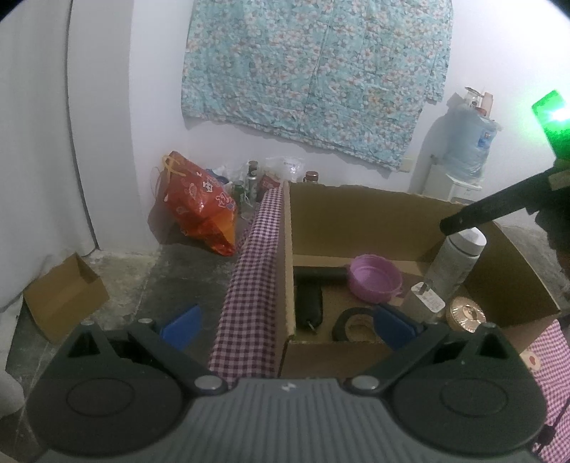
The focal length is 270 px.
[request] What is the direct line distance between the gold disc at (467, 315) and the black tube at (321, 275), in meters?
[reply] The distance is about 0.175 m.
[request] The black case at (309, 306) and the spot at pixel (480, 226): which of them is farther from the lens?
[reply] The spot at pixel (480, 226) is deeper.
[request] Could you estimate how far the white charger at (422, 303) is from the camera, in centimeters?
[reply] The depth is 24.6 cm.
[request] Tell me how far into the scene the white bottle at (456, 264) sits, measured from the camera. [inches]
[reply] That's 10.2 in.
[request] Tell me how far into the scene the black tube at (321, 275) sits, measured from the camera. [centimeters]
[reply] It's about 30.2 cm away.
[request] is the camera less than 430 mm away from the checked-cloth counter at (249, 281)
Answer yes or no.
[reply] Yes.
